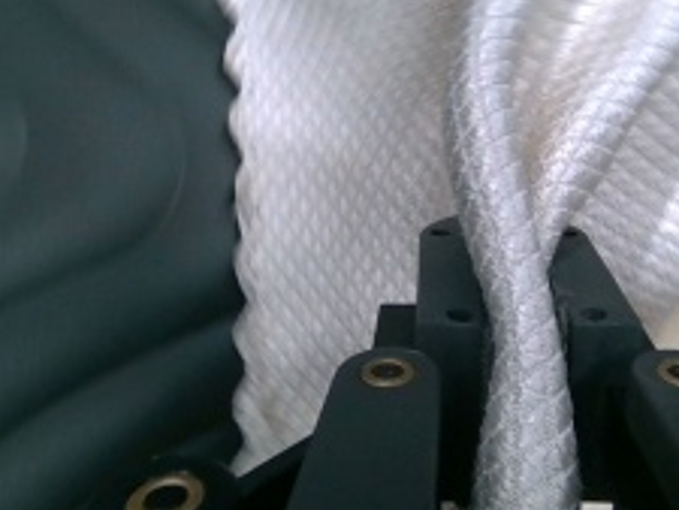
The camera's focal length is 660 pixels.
Out of the surface at (x=662, y=399) and the surface at (x=472, y=125), which is closer in?
(A) the surface at (x=662, y=399) (B) the surface at (x=472, y=125)
-> A
What distance separates the surface at (x=659, y=203) from the camera?
(A) 11.8 cm (B) 6.2 cm (C) 3.3 cm
-> A
What distance separates the surface at (x=423, y=354) from the camera?
(A) 4.0 cm (B) 7.6 cm
-> B
how far is it the surface at (x=662, y=399) to the surface at (x=285, y=466)
(A) 7.6 cm (B) 4.0 cm
-> B
How far does the surface at (x=659, y=203) sit from the surface at (x=472, y=125)?
(A) 4.9 cm (B) 2.5 cm
-> A
